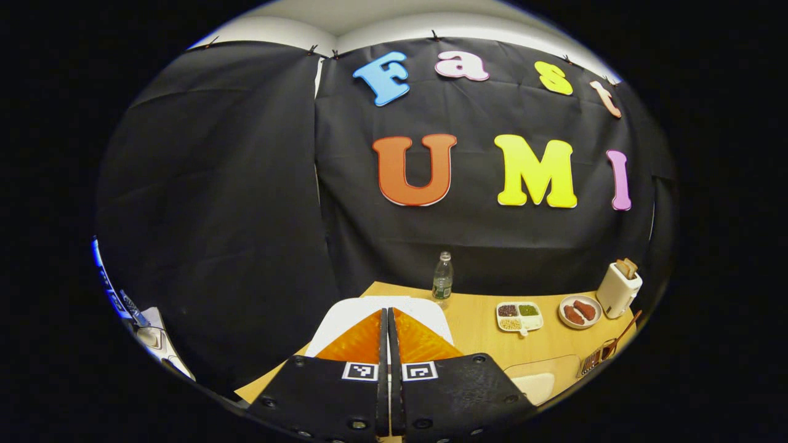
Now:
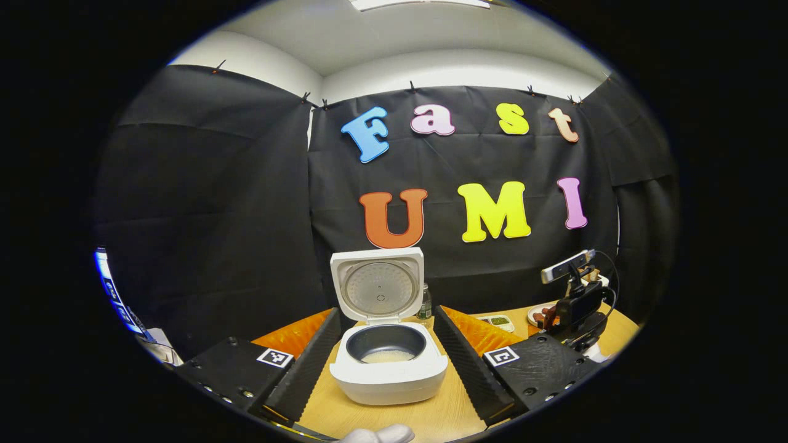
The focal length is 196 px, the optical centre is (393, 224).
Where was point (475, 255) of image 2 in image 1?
[511, 223]
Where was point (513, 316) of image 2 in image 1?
[543, 306]
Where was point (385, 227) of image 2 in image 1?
[403, 178]
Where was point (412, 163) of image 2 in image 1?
[438, 106]
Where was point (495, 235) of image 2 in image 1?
[537, 200]
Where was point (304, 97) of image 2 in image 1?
[311, 49]
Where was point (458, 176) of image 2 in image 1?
[495, 124]
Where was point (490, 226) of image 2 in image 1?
[532, 188]
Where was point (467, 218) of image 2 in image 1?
[505, 174]
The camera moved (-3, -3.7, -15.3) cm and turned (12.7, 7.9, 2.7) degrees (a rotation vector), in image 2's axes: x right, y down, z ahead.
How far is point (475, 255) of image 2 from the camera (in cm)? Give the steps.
Match in image 1: (511, 223)
Lens distortion: too large to triangulate
Depth ≈ 78.2 cm
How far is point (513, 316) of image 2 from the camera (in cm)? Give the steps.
Match in image 1: (543, 306)
Lens distortion: too large to triangulate
Depth ≈ 54.9 cm
